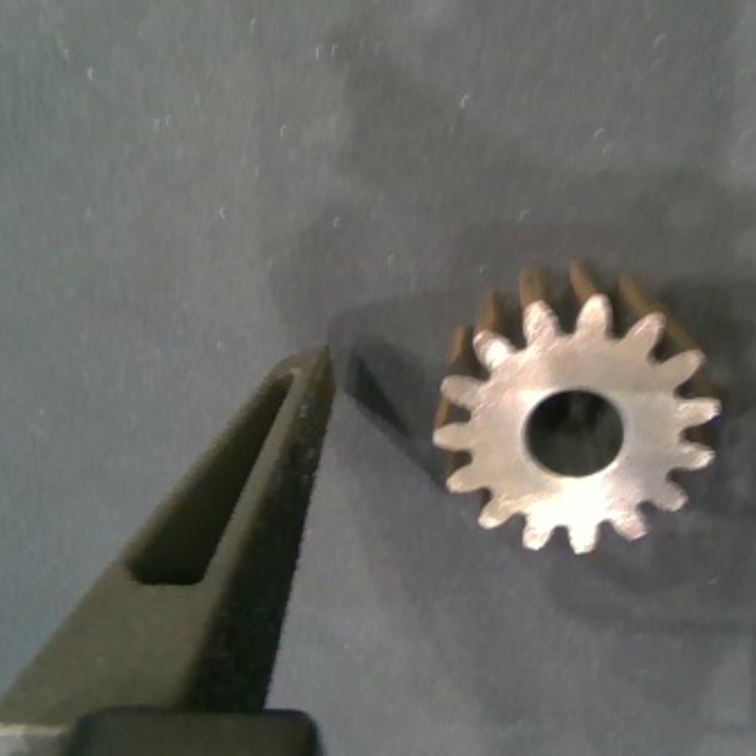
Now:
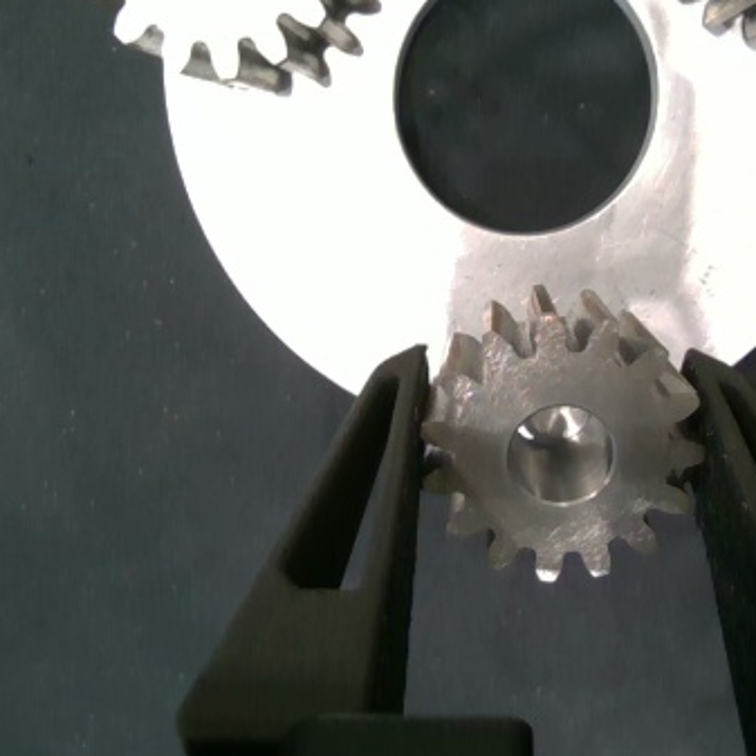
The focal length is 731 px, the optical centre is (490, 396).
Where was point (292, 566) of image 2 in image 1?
on the gripper
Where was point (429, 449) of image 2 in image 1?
on the gripper
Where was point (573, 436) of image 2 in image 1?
moved
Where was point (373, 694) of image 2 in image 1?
on the gripper
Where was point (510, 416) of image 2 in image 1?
moved
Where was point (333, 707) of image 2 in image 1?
on the gripper
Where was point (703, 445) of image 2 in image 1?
on the gripper
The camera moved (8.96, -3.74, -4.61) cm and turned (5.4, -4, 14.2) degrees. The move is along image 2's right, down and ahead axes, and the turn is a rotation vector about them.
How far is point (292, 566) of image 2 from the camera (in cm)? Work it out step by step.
Match in image 1: it moves with the camera, so can't triangulate
Estimated depth ≈ 8.1 cm
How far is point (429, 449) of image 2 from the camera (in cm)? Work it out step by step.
Match in image 1: it moves with the camera, so can't triangulate
Estimated depth ≈ 11.0 cm
